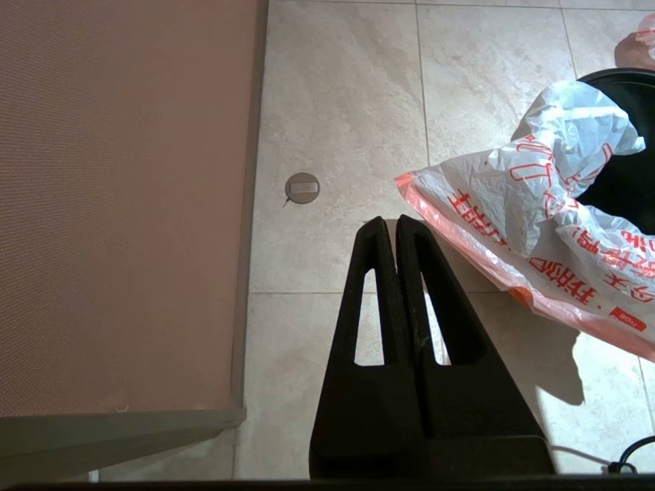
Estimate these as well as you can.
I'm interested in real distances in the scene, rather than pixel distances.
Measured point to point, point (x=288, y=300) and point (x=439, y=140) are 406mm apart.
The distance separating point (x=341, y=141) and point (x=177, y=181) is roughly 444mm.
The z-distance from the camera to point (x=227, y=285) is 581mm.
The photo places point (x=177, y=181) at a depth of 422mm.
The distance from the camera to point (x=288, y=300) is 692mm.
